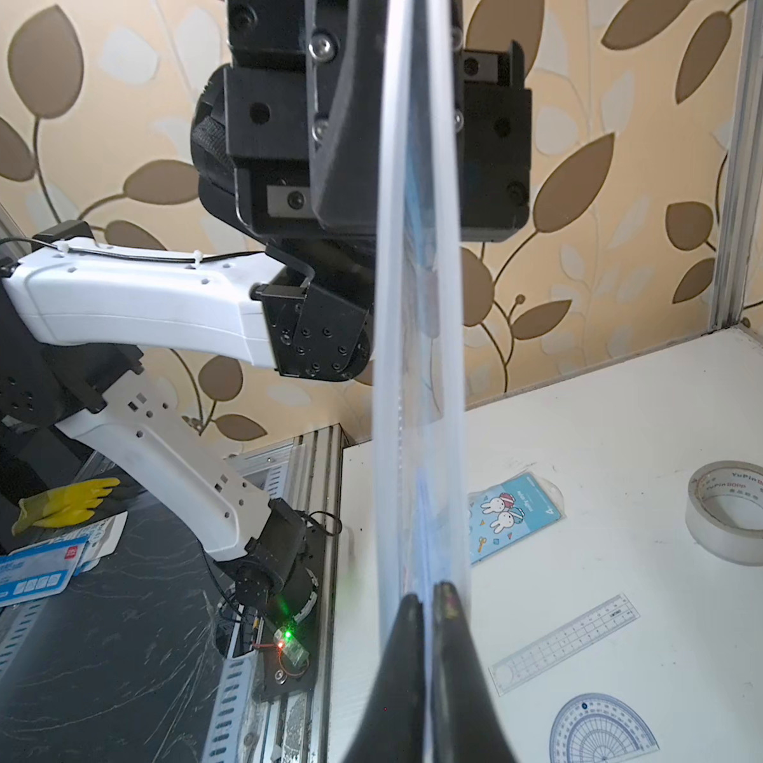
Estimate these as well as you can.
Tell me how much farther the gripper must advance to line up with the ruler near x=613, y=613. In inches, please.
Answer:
Roughly 9.0 in.
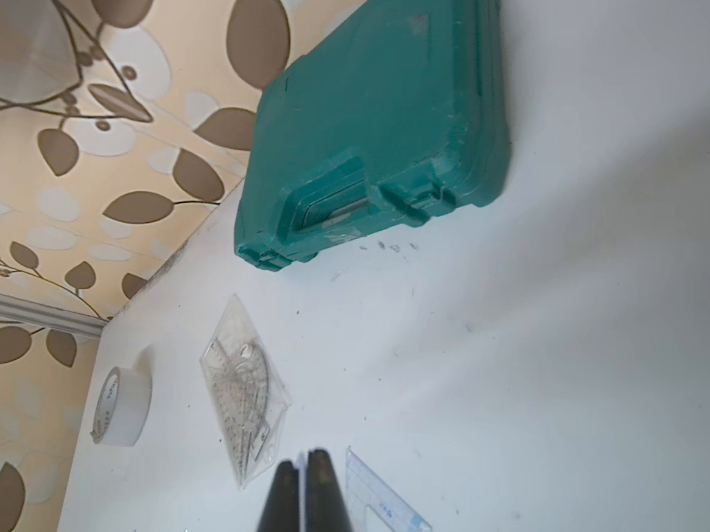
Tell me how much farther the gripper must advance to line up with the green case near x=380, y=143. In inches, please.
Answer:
Roughly 8.0 in.
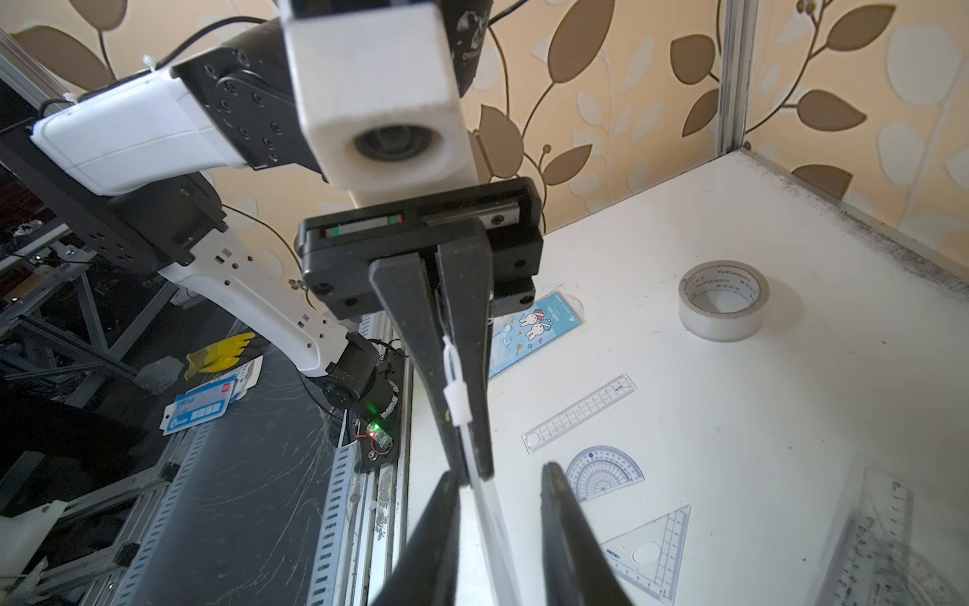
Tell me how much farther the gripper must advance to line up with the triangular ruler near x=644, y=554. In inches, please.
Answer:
Roughly 5.0 in.
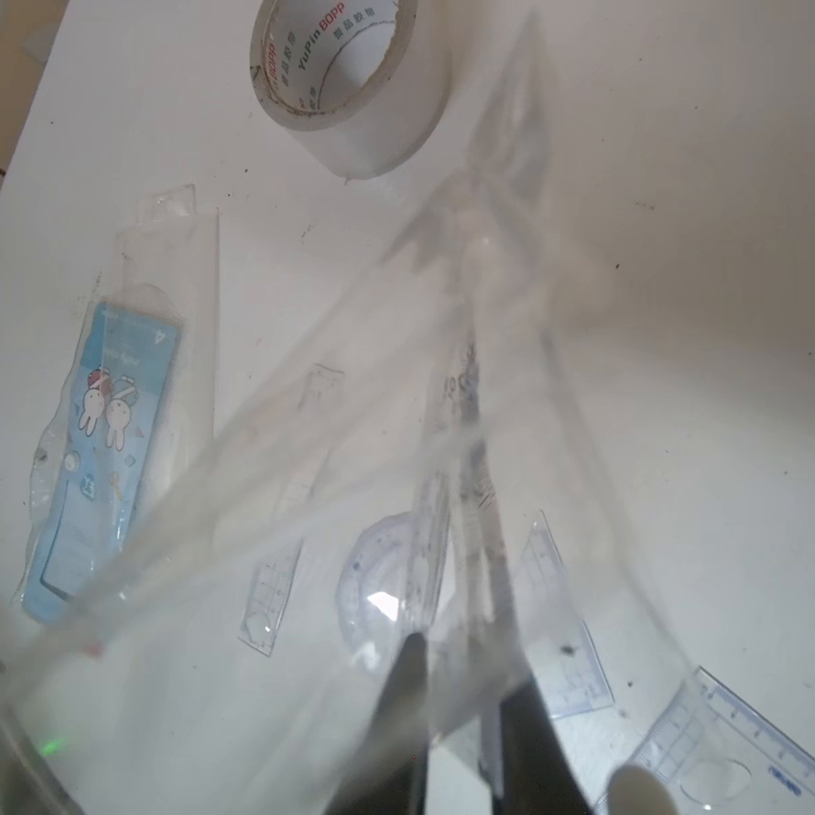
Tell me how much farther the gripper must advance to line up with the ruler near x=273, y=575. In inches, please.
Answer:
Roughly 5.2 in.
